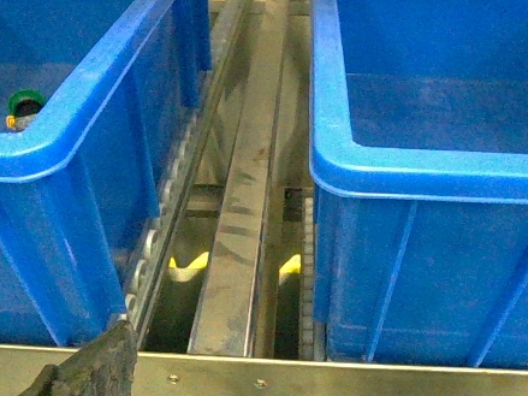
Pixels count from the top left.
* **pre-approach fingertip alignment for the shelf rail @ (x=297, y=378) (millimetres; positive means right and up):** [0, -154]
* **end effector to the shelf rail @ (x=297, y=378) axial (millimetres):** 132
